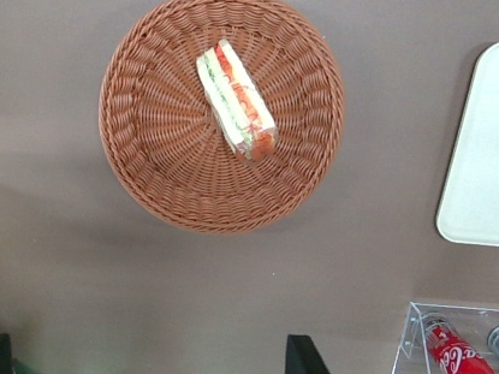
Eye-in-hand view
**Question:** Is the gripper pointing at the sandwich tightly enough, meaning within 50 mm? (Y/N)
**Answer:** N

**Question:** Forward distance along the gripper's axis, fingertips to the sandwich?
**Answer:** 365 mm

